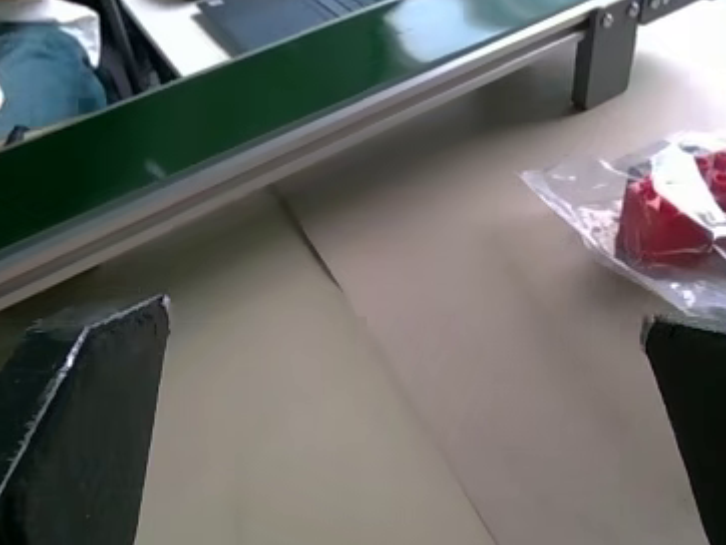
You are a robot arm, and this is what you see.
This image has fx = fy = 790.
what depth is the point at [11, 475] at
Use centimeters. Round it. Answer in a sentence.
Answer: I'd estimate 6 centimeters.
Find the real distance, not the image one, between the point at [474, 49] and the point at [390, 223]. Use centimeters. Round it. Tell me briefly.
Answer: 10 centimeters or so.
Estimate the real-world distance between the point at [572, 499] and the point at [11, 475]. Use centimeters. Round it. Tell me briefly.
Answer: ~25 centimeters
depth check: the point at [572, 499] beyond the point at [660, 71]?
Answer: No.
what depth is the point at [708, 325] at
Use centimeters. Round it. Answer in a sentence.
Answer: It's roughly 9 centimeters from the lens.
